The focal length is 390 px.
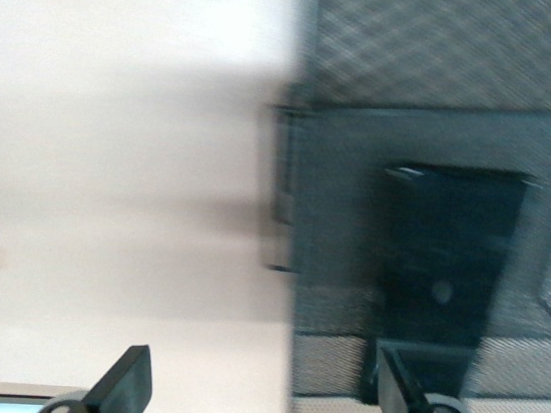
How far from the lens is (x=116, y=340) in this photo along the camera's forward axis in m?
0.405

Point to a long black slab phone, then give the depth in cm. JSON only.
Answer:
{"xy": [452, 254], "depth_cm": 20.7}

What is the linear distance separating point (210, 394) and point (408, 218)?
334mm

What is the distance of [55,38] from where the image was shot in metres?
0.302

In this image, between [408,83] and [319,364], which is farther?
[408,83]

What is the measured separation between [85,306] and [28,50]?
0.768 ft

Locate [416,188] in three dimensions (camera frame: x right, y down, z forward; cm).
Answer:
(7.2, -0.9, 19.6)

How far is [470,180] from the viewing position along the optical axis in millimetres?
190

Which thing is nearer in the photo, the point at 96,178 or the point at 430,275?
the point at 430,275

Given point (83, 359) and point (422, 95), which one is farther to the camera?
point (83, 359)

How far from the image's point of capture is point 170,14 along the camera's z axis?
293 mm

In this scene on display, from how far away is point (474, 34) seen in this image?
0.288 meters

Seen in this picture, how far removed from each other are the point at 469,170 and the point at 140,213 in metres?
0.272

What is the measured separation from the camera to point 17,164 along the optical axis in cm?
34.0

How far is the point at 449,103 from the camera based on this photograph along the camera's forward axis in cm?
30.7

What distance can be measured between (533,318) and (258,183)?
0.298 m

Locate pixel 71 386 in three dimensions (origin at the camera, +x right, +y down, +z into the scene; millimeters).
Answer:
(-224, 198, 430)

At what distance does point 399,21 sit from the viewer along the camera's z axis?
0.287m
